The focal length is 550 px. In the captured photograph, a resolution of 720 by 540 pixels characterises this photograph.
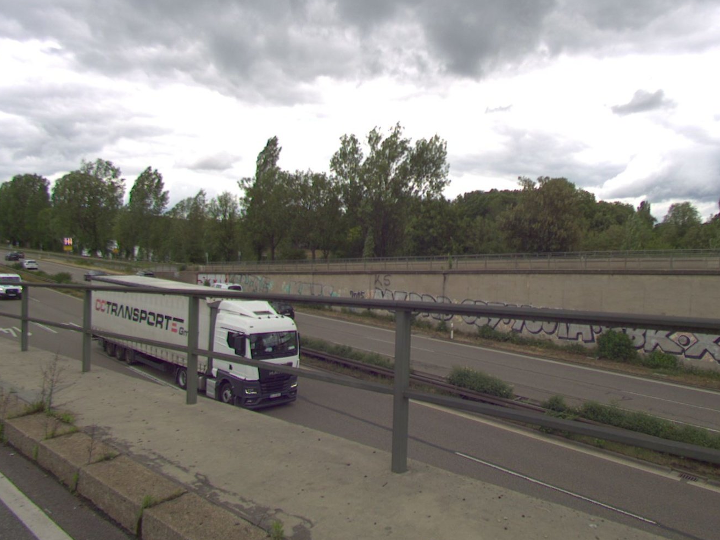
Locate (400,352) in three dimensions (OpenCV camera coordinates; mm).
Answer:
(2529, 4980, 34194)

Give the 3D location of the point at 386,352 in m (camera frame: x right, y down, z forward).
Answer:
(1.69, 4.95, 34.06)

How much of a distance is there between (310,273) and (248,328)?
31.2 metres

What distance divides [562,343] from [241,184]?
172ft

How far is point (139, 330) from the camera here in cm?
2737

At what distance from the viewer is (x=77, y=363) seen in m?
28.9

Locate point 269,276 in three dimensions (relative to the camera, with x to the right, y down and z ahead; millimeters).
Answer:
(-9500, 578, 58714)

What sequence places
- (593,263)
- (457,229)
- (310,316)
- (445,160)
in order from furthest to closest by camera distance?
(445,160), (457,229), (310,316), (593,263)

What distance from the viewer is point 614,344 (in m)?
31.7

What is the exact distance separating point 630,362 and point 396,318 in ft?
62.4

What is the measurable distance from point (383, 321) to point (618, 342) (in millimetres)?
19418

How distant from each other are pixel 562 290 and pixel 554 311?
4.71 feet

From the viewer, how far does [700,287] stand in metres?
29.0

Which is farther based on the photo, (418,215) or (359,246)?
(359,246)

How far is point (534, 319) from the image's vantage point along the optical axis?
36447 mm

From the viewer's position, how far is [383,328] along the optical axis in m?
43.2

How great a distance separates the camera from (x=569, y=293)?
34.4 metres

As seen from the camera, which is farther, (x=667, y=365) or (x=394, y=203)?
(x=394, y=203)

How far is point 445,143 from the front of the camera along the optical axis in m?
65.5

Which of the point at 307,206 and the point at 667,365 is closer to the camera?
the point at 667,365

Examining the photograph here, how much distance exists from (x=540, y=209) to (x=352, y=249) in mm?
33065

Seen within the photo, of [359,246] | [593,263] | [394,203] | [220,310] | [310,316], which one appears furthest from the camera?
[359,246]

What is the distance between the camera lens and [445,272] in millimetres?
41484
